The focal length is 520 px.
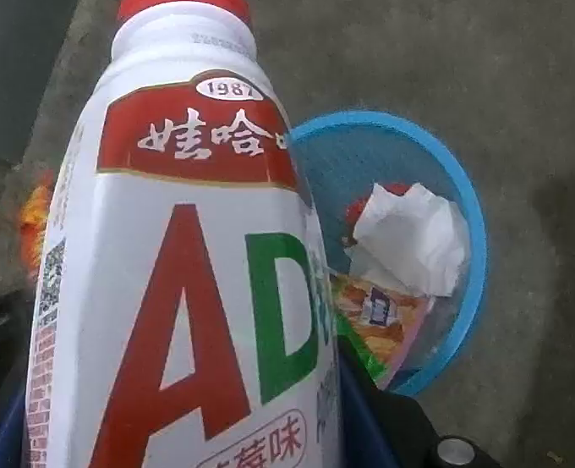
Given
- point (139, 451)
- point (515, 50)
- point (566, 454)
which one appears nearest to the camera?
point (139, 451)

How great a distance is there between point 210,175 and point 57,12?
1327 mm

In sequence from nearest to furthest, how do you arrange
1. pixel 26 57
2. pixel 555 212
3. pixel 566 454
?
pixel 566 454 → pixel 555 212 → pixel 26 57

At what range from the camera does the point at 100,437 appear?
0.255 feet

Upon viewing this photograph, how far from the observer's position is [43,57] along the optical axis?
1.151 meters

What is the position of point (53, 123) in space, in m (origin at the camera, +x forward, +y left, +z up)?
(1.098, 0.536, 0.260)

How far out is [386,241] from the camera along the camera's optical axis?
0.461 meters

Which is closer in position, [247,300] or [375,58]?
[247,300]

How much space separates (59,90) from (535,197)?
41.88 inches

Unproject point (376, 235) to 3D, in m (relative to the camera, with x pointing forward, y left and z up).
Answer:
(0.468, -0.082, -0.002)

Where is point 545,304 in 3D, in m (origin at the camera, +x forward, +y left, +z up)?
(0.475, -0.264, -0.070)

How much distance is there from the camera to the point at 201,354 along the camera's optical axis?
0.086 meters

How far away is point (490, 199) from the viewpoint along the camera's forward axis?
0.535m

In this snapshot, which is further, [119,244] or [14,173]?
[14,173]

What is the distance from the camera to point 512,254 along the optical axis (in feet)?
1.665

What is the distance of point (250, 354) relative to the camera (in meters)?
0.088

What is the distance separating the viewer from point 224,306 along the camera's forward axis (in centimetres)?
9.0

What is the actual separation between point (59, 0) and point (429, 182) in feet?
3.787

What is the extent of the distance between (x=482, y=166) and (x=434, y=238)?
0.529ft

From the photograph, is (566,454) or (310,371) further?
(566,454)

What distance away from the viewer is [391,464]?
8.6 cm

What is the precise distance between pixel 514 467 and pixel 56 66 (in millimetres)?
1272

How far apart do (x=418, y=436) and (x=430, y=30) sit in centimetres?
62.9
